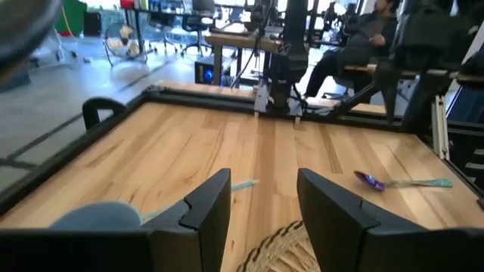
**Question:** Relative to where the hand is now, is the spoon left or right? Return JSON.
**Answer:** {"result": "right"}

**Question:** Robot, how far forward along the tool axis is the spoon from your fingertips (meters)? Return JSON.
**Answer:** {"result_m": 0.295}

